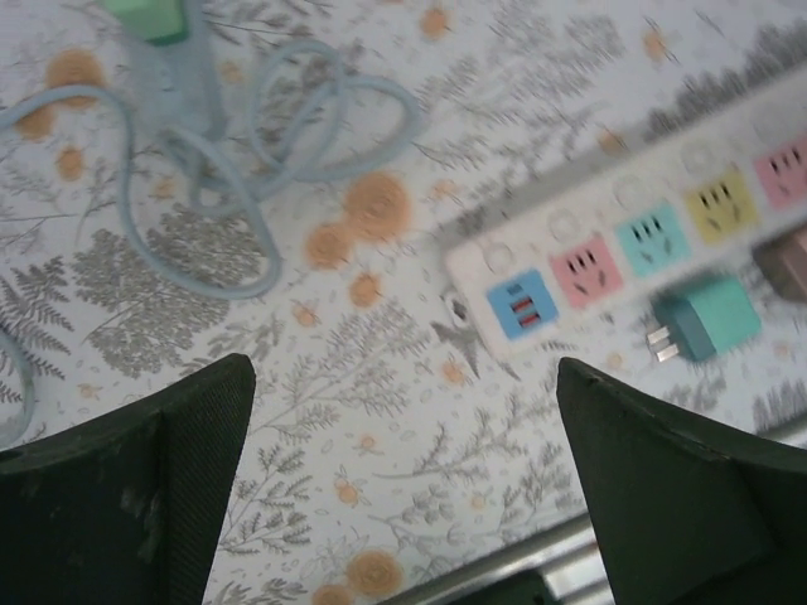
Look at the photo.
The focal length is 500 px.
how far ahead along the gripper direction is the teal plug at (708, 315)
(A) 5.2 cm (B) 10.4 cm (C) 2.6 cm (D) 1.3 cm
(B)

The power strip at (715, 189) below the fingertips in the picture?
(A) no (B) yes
(A)

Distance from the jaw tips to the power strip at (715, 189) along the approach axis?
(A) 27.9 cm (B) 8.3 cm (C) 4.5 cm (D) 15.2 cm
(D)

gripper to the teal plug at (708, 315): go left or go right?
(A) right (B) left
(A)

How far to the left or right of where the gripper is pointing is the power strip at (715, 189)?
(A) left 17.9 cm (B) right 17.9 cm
(B)

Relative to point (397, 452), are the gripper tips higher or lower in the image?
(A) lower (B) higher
(B)

